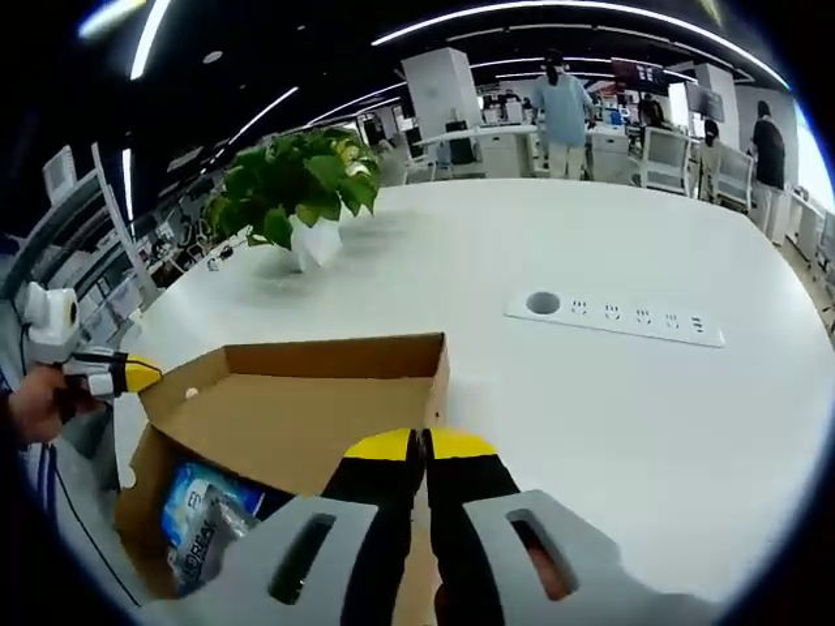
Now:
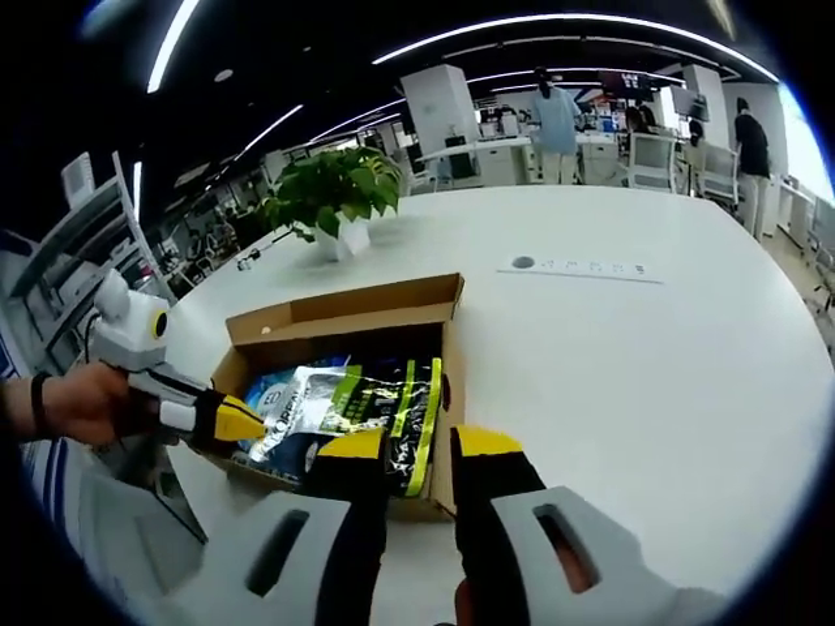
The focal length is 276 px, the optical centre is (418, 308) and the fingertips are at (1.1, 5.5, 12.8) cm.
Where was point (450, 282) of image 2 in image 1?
[430, 346]
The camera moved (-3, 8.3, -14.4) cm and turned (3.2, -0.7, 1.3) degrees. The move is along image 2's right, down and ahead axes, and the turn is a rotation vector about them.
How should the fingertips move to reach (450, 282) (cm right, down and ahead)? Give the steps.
Match in image 1: (430, 346)
Lens distortion: small
With the camera's turn undone = (430, 346) rotated by (-3.2, 0.7, -1.3) degrees = (435, 362)
Parallax in y = 362 - 282 = 80 px
Pixels from centre = 362 - 308 = 54 px
Depth = (focal length * move down - pixels from centre * move ahead) / parallax = (276 * 8.3 - 54 * (-14.4)) / 80 = (2290.8 - (-777.6)) / 80 = 3068.4 / 80 = 38.4 cm
Right of the camera = (x - centre x) * depth / focal length = (450 - 418) * 38.4 / 276 = 4.5 cm
Down from the camera = (y - centre y) * depth / focal length = (282 - 308) * 38.4 / 276 = -3.6 cm
From the fingertips = (right, down, depth) - fingertips = (4.5, -3.6, 38.4) - (1.1, 5.5, 12.8) = (3.4, -9.1, 25.6) cm
Would the fingertips close on that exact spot? no
